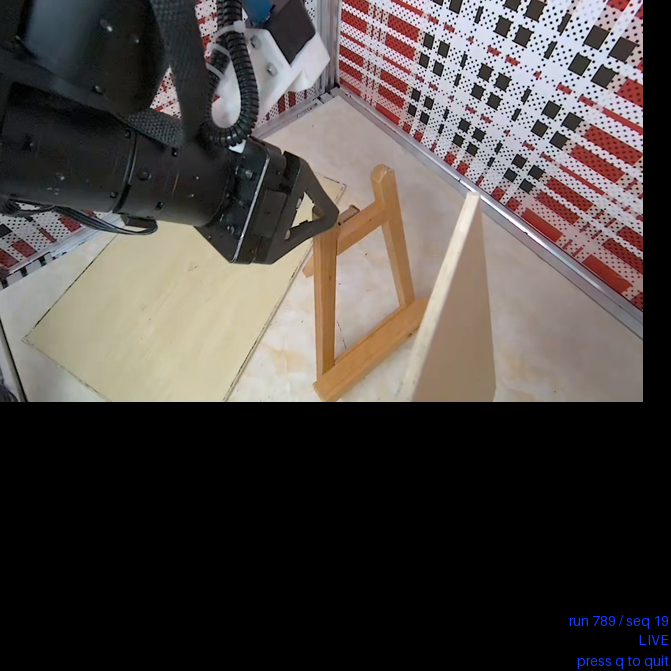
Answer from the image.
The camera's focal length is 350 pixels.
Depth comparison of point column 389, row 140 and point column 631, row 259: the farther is point column 389, row 140.
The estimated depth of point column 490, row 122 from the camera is 61 cm.
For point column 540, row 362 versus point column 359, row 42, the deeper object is point column 359, row 42.
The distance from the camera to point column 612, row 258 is 56 cm.
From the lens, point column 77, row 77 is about 13 cm away.
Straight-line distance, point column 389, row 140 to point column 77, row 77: 63 cm.
